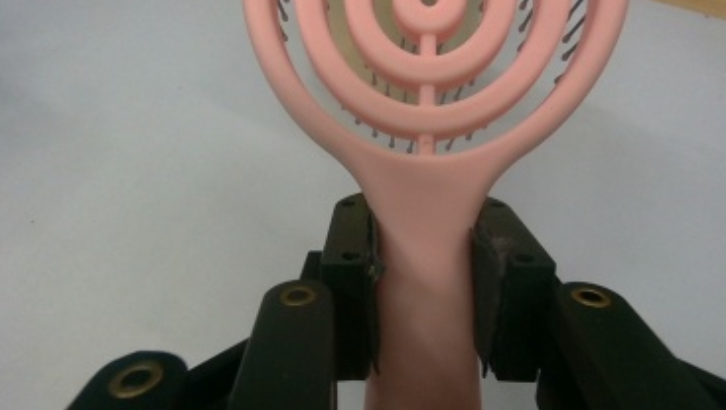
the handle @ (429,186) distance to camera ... 7.3 cm.
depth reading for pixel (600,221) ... 20.1 cm.
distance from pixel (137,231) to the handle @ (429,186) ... 18.4 cm.
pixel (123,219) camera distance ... 21.4 cm.
